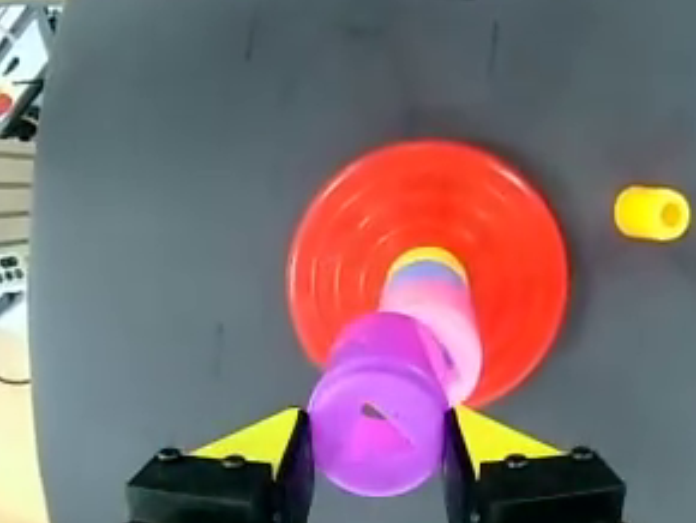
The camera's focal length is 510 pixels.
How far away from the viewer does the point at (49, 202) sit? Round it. 14 in
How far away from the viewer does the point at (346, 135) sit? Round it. 12 in
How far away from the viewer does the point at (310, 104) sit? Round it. 12 in
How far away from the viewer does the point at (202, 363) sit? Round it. 14 in
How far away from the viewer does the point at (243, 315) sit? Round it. 13 in
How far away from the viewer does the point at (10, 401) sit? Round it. 54 in
